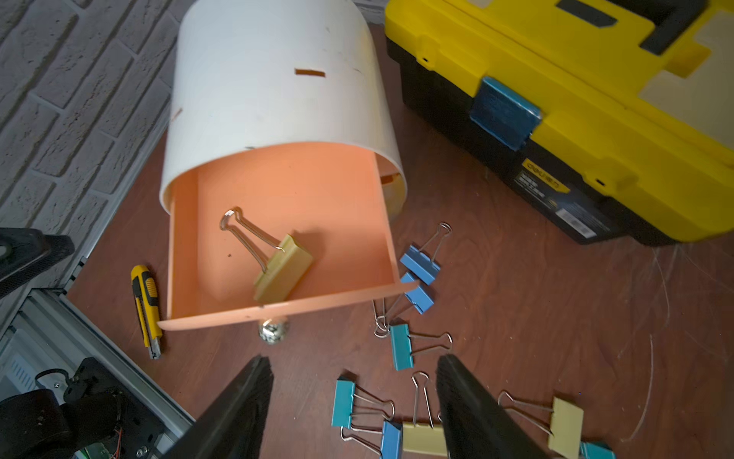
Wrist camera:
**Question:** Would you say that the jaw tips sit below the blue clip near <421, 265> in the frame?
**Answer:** Yes

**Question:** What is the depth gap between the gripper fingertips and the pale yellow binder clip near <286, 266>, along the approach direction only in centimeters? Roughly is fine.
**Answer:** Approx. 11 cm

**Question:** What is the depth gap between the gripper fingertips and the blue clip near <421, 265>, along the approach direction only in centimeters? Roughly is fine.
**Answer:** Approx. 24 cm

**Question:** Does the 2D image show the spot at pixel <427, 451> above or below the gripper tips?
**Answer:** Below

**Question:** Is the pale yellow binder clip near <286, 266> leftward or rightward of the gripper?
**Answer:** Left

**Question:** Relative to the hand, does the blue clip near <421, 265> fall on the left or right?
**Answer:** Right

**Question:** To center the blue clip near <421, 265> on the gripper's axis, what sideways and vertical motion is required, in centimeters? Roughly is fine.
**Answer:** Right: 9 cm; down: 12 cm

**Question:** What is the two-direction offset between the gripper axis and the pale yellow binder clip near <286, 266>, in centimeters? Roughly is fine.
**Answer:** Left: 6 cm; down: 3 cm

